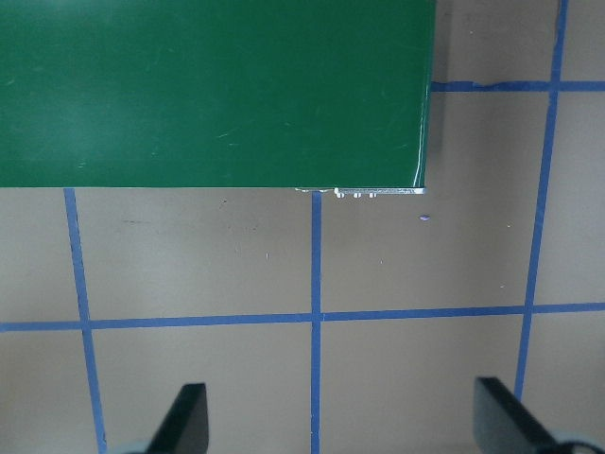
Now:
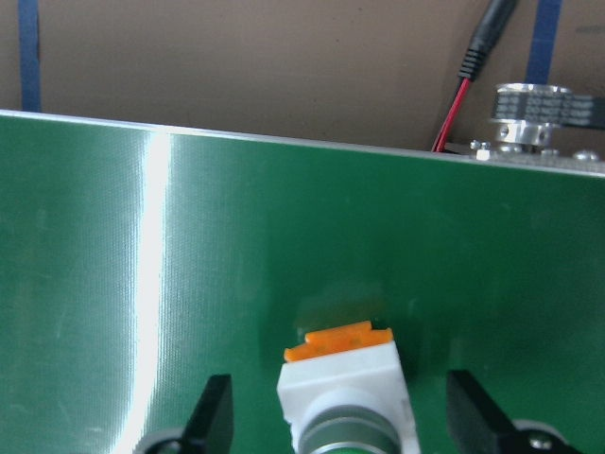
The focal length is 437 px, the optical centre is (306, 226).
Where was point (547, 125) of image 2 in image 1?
out of view
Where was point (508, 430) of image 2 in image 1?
on the gripper
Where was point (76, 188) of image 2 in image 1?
[93, 29]
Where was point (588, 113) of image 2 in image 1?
out of view
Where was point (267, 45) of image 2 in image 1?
out of view
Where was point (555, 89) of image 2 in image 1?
out of view
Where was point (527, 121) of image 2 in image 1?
out of view
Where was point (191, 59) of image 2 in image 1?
out of view
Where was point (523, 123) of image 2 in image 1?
out of view
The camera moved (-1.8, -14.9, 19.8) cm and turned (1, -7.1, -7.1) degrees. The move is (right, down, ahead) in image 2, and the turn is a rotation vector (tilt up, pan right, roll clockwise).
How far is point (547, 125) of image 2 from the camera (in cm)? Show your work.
Match in image 1: out of view, so can't triangulate
Estimated depth ~ 16.2 cm
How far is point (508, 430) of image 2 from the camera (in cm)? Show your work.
Match in image 1: it moves with the camera, so can't triangulate
Estimated depth ~ 11.2 cm
